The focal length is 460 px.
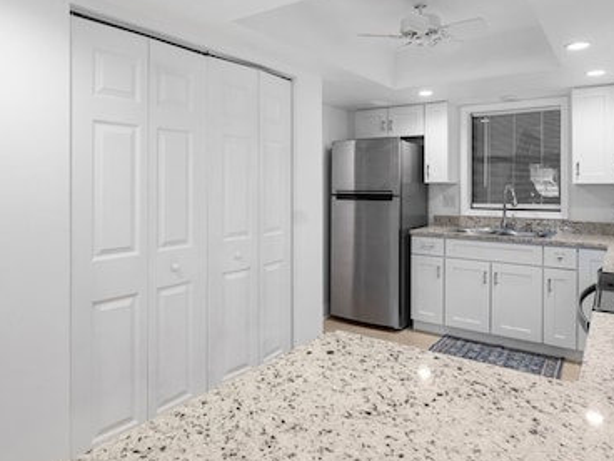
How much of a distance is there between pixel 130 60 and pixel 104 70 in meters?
0.15

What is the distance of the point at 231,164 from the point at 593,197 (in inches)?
119

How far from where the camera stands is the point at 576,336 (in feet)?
11.0

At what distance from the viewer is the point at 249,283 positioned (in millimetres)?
2854

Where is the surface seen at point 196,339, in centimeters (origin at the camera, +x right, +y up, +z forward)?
(-60, -58, 256)

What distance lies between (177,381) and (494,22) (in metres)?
2.91

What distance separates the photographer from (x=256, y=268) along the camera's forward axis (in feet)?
9.49

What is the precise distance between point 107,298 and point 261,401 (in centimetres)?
161

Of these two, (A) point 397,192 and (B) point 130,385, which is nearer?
(B) point 130,385

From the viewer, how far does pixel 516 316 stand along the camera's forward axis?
11.9 ft

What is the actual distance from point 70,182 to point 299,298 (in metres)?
1.71

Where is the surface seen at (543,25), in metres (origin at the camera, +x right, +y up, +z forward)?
(1.17, 1.01, 2.14)

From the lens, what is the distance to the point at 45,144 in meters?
1.82

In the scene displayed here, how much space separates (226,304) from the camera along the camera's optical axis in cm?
272

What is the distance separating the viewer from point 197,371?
2575 millimetres

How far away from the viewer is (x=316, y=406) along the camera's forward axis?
0.74 meters

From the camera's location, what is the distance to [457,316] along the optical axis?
3.90 metres

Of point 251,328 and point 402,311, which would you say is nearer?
point 251,328

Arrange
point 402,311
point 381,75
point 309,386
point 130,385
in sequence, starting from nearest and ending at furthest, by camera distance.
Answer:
point 309,386
point 130,385
point 381,75
point 402,311

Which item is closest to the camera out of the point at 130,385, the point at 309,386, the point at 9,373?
the point at 309,386

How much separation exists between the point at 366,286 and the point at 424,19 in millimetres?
2441

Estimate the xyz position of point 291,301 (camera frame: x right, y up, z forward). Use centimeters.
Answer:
(-10, -47, 317)

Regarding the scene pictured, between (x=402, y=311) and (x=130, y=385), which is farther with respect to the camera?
(x=402, y=311)
